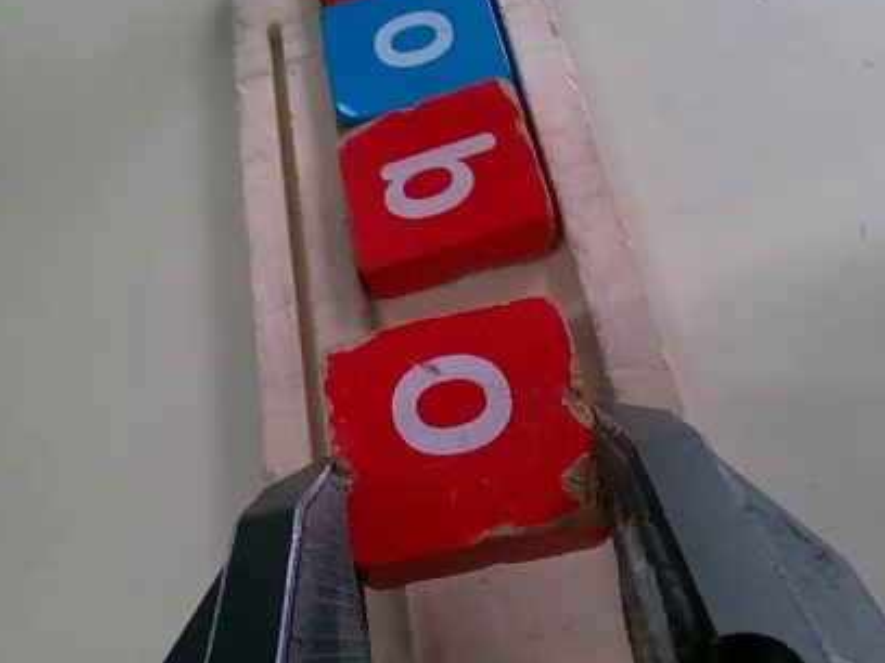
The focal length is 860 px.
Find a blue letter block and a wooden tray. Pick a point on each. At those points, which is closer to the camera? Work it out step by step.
Blue letter block: at (413, 42), depth ≈ 15.0 cm
Wooden tray: at (495, 651), depth ≈ 11.3 cm
Comparison: 11.3 < 15.0
Answer: wooden tray
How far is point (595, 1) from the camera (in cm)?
16.3
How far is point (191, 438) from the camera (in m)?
0.14
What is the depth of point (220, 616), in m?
0.07
